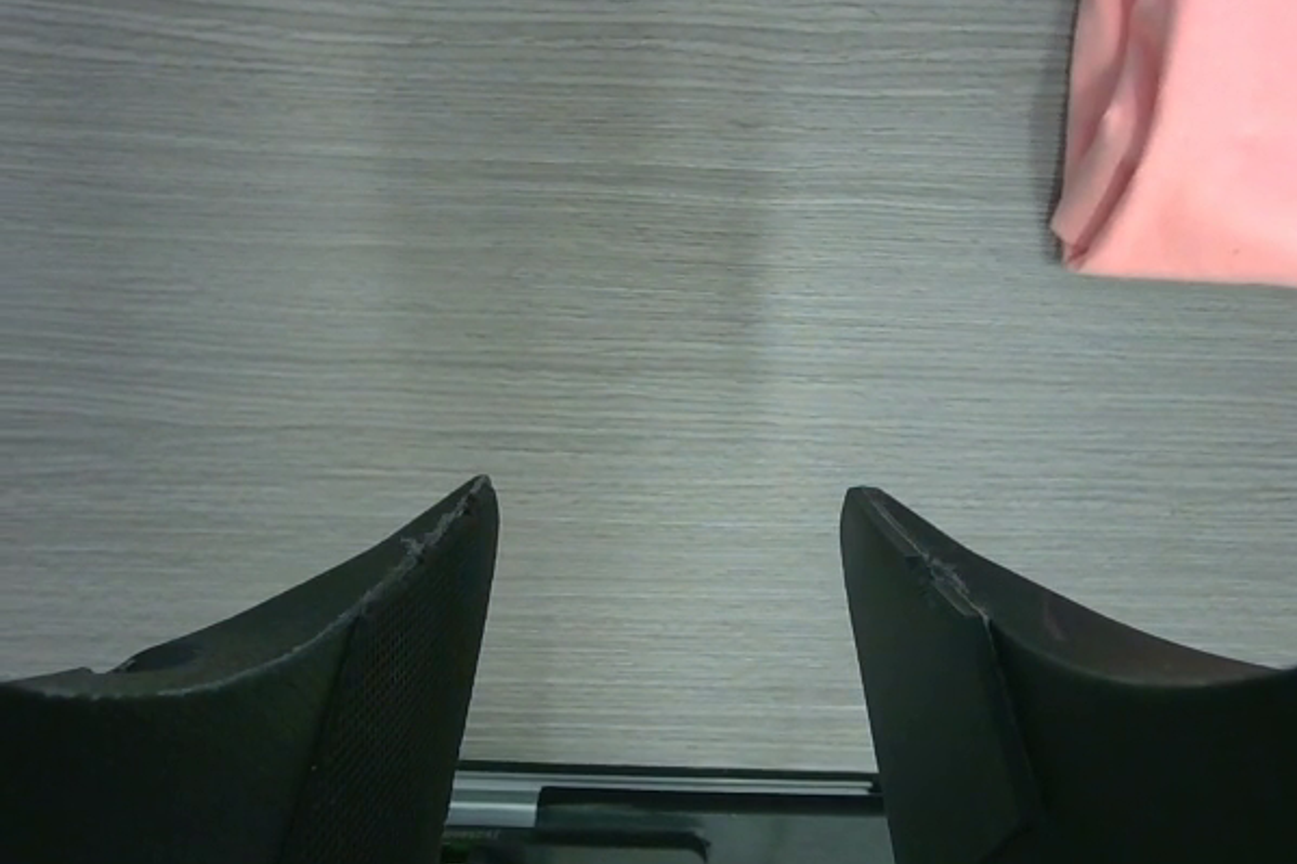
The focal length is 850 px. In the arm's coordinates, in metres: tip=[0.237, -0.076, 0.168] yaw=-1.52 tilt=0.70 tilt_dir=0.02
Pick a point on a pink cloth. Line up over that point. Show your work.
Pink cloth: at (1224, 161)
Spot straight below the gripper: (670, 371)
Offset right in the image: about 0.187 m
Offset up in the image: about 0.072 m
Image right, in the arm's axes = (cos(yaw), sin(yaw)) = (cos(-1.52), sin(-1.52)) = (0.051, -0.999)
Image up, in the arm's axes = (-sin(yaw), cos(yaw)) = (0.999, 0.051)
Move = offset right * image right + offset up * image up = 0.187 * (0.051, -0.999) + 0.072 * (0.999, 0.051) = (0.081, -0.183) m
New position = tip + move = (0.237, -0.076) + (0.081, -0.183) = (0.318, -0.259) m
Distance to move = sqrt(0.081^2 + (-0.183)^2) = 0.200 m
Already lined up (within 0.02 m)? 0.200 >= 0.02, so no
